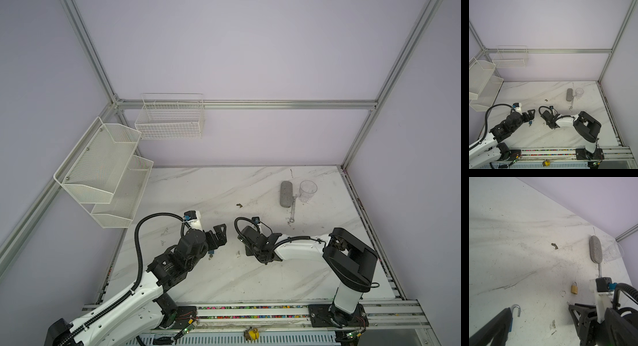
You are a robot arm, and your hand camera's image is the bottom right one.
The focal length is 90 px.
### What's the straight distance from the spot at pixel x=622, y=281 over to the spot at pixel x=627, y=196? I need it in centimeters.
Approx. 44.8 centimeters

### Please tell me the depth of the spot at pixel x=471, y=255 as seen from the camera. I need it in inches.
Approx. 9.1 inches

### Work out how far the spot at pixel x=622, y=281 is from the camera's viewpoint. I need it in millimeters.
Approx. 547 millimeters

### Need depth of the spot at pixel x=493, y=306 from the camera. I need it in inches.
Approx. 8.5 inches

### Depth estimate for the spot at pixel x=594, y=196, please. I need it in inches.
Approx. 19.7 inches

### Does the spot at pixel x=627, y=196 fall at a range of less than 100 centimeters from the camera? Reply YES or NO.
YES

